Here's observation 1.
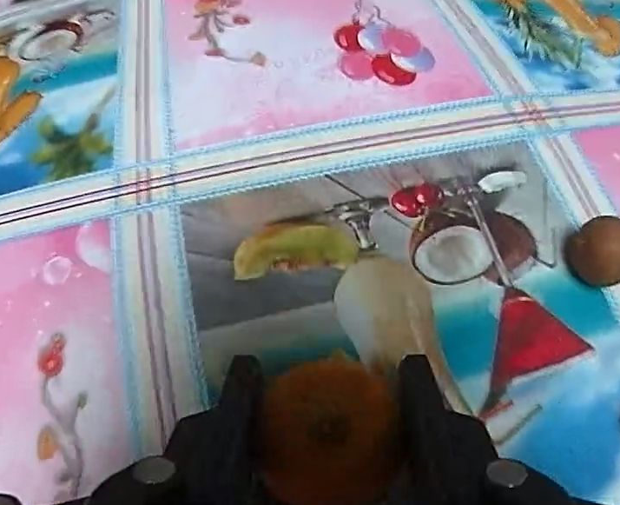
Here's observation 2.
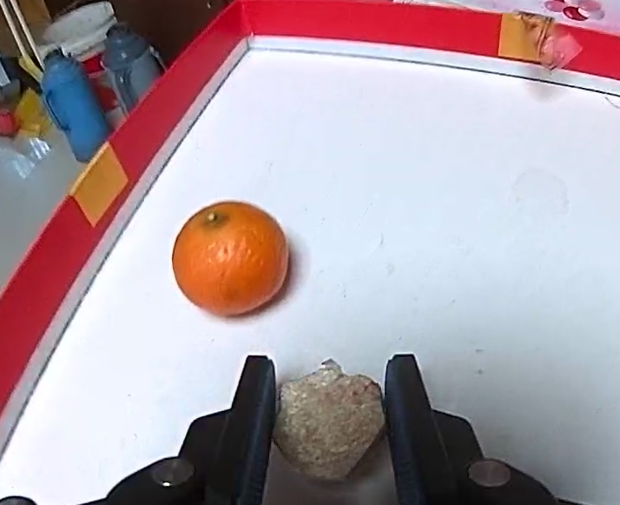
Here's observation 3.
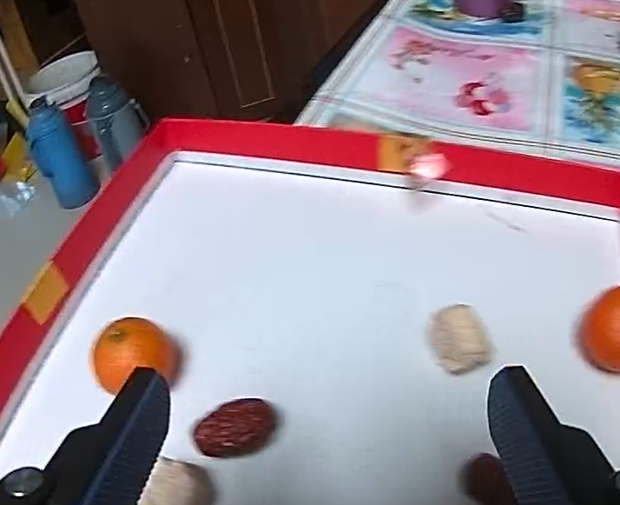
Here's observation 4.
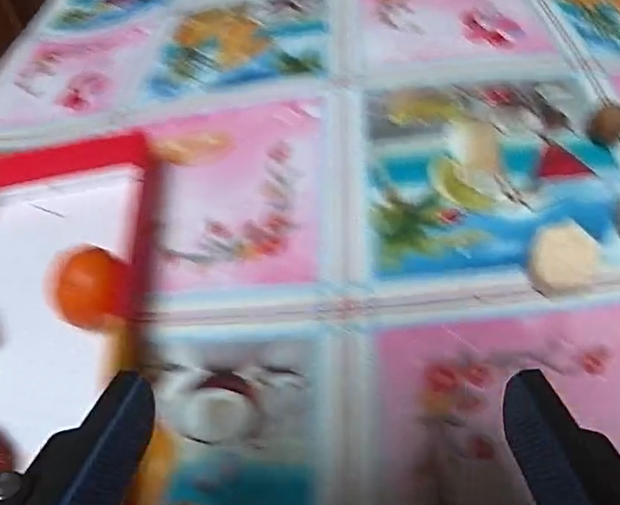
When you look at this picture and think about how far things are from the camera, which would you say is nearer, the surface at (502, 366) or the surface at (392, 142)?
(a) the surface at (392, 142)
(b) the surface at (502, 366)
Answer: (b)
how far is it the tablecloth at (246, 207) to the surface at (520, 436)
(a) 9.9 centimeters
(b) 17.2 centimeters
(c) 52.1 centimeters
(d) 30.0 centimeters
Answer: (b)
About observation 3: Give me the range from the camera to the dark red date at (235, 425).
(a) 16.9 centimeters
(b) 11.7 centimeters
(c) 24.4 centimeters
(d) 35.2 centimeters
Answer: (a)
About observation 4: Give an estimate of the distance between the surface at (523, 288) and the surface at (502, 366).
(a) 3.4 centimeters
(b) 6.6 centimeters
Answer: (a)
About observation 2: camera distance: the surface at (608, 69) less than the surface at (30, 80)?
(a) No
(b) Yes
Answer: (b)
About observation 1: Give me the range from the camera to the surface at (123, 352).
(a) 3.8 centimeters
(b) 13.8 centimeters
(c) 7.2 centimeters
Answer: (b)
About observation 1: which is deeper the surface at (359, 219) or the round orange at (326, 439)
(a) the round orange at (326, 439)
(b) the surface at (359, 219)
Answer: (b)
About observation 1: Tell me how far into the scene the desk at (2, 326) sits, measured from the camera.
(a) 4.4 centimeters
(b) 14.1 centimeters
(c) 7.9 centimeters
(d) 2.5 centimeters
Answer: (b)
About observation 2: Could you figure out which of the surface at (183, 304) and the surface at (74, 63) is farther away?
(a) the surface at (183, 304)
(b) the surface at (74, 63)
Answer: (b)
